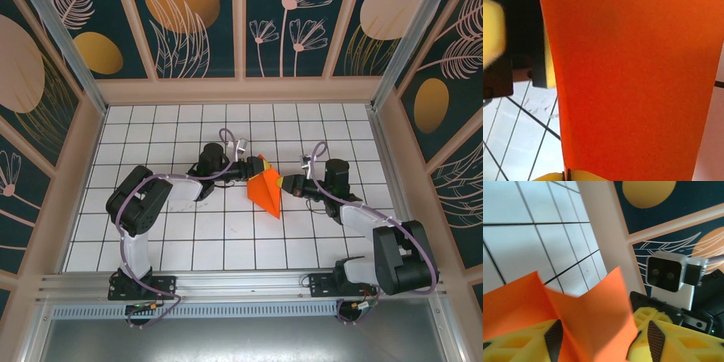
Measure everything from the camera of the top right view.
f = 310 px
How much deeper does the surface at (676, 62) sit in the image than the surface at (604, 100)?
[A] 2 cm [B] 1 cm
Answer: A
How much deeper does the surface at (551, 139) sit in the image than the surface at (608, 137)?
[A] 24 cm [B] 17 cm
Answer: A
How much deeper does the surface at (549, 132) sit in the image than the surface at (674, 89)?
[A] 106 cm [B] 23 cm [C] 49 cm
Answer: B
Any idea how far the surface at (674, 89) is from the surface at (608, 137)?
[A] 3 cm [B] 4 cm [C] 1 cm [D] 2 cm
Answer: B
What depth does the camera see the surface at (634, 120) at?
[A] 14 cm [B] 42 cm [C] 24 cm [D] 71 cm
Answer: A
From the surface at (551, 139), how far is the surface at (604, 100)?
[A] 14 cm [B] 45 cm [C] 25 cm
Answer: C
